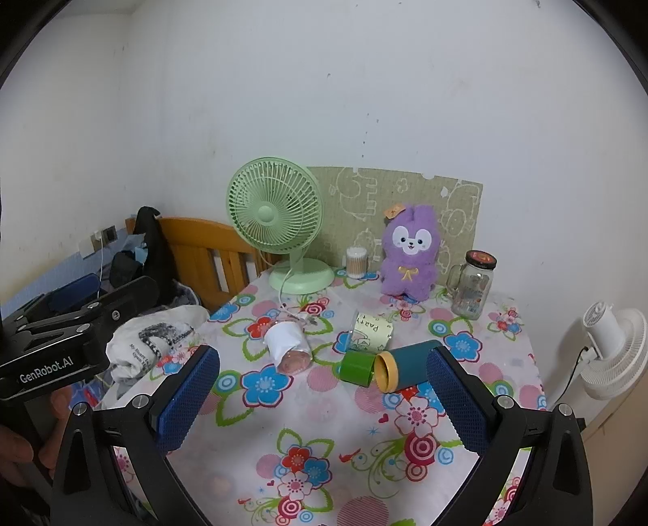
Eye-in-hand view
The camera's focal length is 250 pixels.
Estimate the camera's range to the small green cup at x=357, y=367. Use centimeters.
Approx. 34.9 cm
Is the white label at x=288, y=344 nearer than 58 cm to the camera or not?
Yes
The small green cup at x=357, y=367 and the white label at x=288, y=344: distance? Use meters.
Approx. 0.108 m
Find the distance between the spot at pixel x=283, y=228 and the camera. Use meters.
Approx. 0.491 m
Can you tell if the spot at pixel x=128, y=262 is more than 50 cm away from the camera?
Yes
